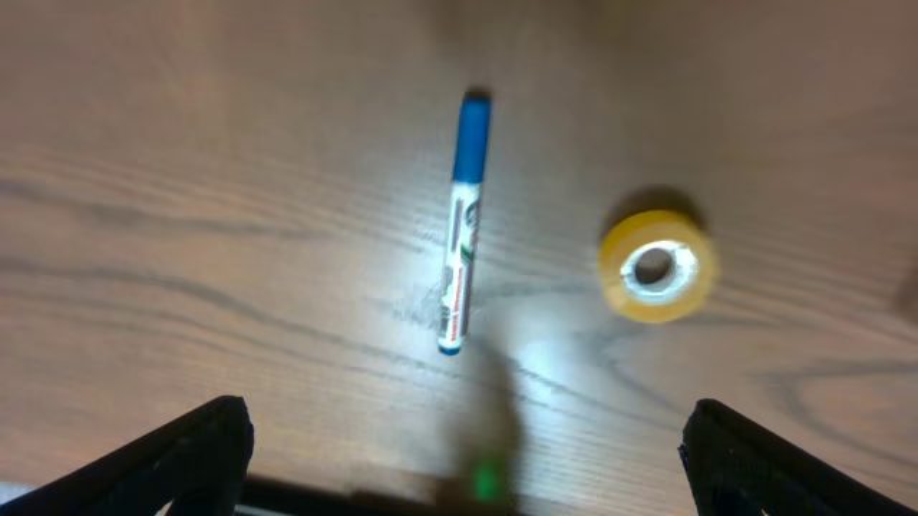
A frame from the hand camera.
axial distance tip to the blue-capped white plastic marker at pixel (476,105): 0.160 meters
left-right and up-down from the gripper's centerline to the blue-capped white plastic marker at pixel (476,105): 0.007 meters to the right, 0.040 meters up
